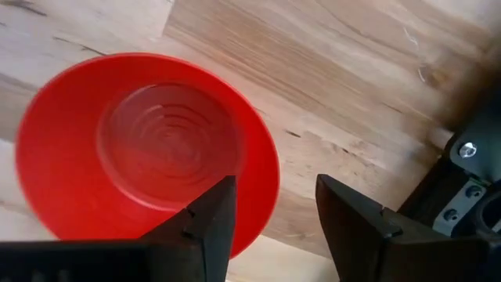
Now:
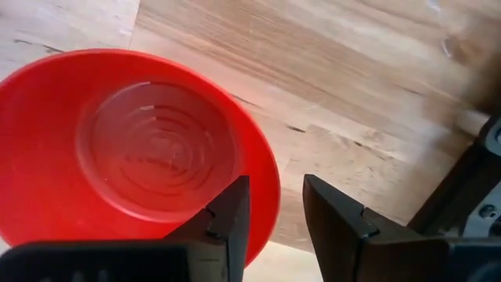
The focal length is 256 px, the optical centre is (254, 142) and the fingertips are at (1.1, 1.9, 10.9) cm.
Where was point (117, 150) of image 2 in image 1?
[132, 143]
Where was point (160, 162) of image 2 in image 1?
[170, 155]
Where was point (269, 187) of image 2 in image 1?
[269, 185]
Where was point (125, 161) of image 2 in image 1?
[138, 154]
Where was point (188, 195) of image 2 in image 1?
[192, 187]
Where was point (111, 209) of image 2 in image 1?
[122, 195]
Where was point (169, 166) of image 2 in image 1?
[177, 159]
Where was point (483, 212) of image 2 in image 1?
[447, 216]
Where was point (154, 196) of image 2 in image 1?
[161, 186]
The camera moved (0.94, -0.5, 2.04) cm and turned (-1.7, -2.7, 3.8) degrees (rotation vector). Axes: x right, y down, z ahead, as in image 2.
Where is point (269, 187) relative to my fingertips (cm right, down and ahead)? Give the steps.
Match in image 1: (269, 185)
Lens distortion: small
Without the rotation = (269, 185) rotated by (1.7, 2.7, -3.8) degrees = (284, 176)
Disparity in x = 284 - 269 = 15 px
Pixels from centre = 284 - 254 = 30 px
Depth = (focal length * move right - pixels from centre * move ahead) / disparity = (256 * 0.94 - 30 * 2.04) / 15 = (240.64 - 61.2) / 15 = 179.44 / 15 = 12.0 cm
Right of the camera = (x - centre x) * depth / focal length = (269 - 254) * 12.0 / 256 = 0.7 cm
Down from the camera = (y - centre y) * depth / focal length = (187 - 142) * 12.0 / 256 = 2.1 cm
From the fingertips = (right, down, depth) - fingertips = (0.7, 2.1, 12.0) - (1.1, 1.9, 10.9) = (-0.4, 0.2, 1.1) cm
Between the fingers? maybe
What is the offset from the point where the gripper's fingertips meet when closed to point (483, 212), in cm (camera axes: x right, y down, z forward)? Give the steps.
Match in image 1: (447, 216)
Lens distortion: small
Without the rotation = (447, 216) rotated by (1.7, 2.7, -3.8) degrees = (470, 197)
Disparity in y = 197 - 212 = -15 px
Pixels from centre = 197 - 142 = 55 px
Depth = (focal length * move down - pixels from centre * move ahead) / disparity = (256 * (-0.5) - 55 * 2.04) / (-15) = (-128 - 112.2) / (-15) = -240.2 / (-15) = 16.0 cm
Right of the camera ≈ 14.5 cm
Down from the camera ≈ 4.5 cm
From the fingertips = (right, down, depth) - fingertips = (14.5, 4.5, 16.0) - (1.1, 1.9, 10.9) = (13.4, 2.6, 5.1) cm
Between the fingers? no
